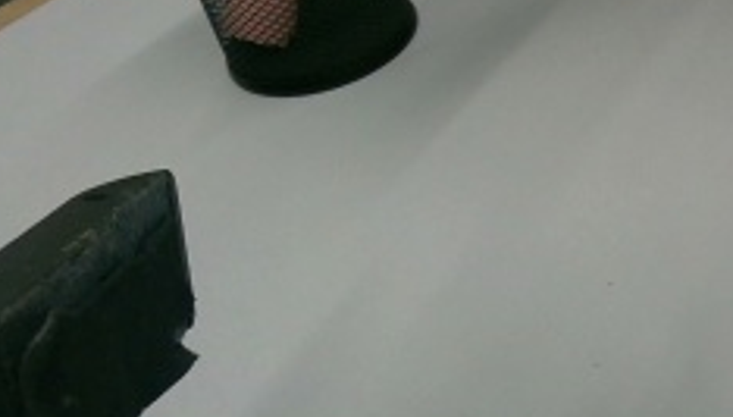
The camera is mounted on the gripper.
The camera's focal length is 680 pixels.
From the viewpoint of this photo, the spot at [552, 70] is 0.243 m away.
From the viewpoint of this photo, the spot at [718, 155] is 0.190 m away.
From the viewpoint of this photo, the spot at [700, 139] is 0.198 m away.
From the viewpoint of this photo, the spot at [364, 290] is 0.189 m away.
